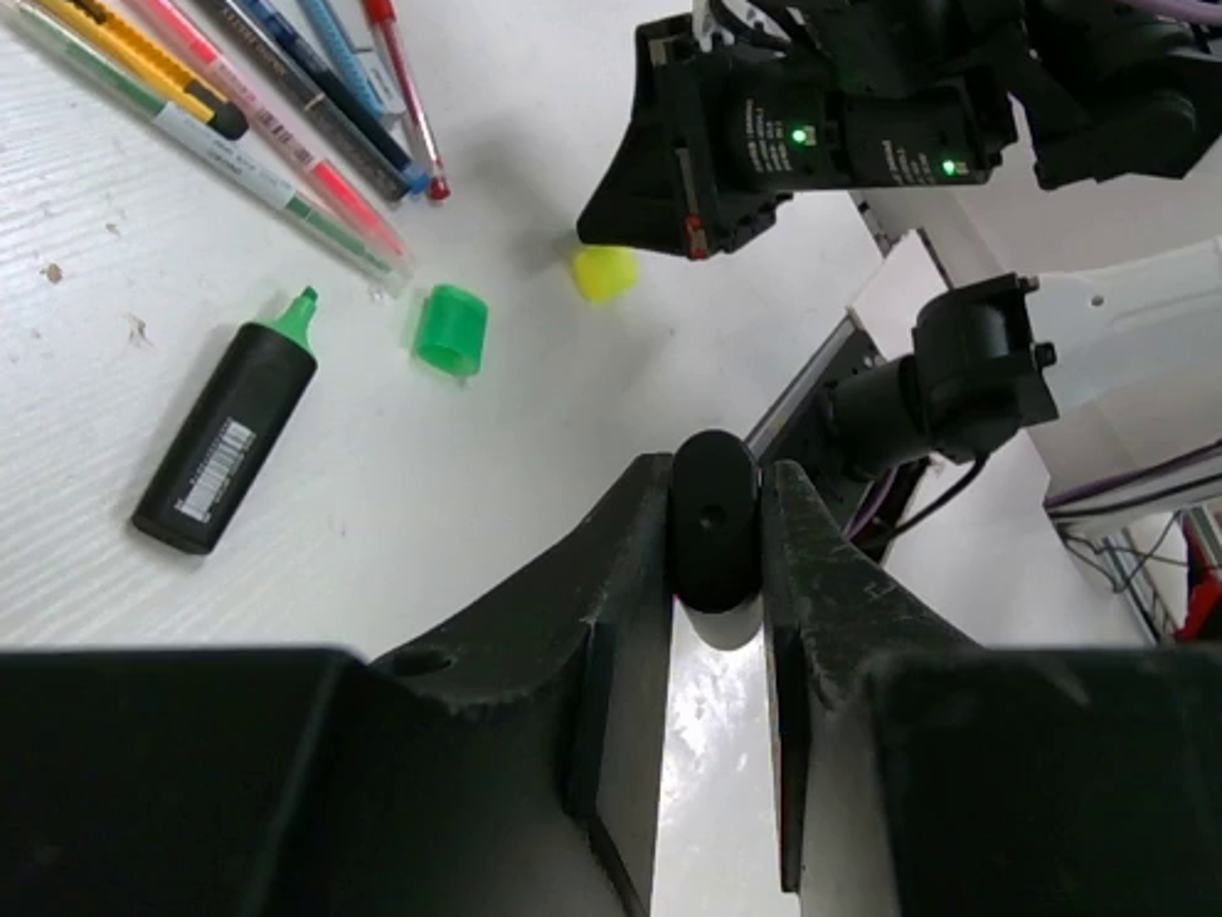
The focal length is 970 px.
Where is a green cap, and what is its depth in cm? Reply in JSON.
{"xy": [449, 326], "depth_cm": 38.3}
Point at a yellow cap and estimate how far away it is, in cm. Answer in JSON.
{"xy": [607, 272], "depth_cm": 48.1}
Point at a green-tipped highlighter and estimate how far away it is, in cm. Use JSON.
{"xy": [230, 430], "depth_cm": 29.8}
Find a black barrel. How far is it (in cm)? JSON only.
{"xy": [713, 506], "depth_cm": 12.9}
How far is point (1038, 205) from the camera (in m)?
0.833
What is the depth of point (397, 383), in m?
0.369
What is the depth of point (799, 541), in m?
0.106
